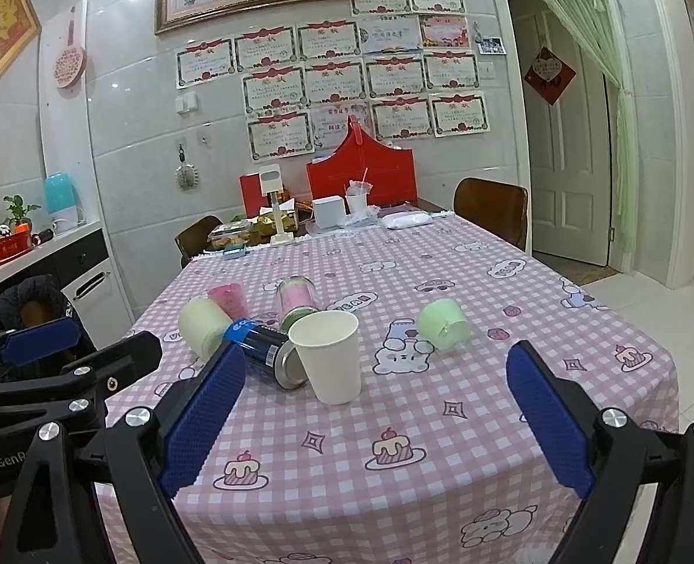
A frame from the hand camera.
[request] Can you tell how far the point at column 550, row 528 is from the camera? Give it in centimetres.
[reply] 29.4
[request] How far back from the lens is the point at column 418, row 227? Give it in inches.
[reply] 38.9
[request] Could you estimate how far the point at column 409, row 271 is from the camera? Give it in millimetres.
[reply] 702
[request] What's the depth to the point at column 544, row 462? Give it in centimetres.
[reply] 25.6
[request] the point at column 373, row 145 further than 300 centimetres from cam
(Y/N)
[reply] N.
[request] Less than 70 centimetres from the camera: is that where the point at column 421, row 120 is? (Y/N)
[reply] N.
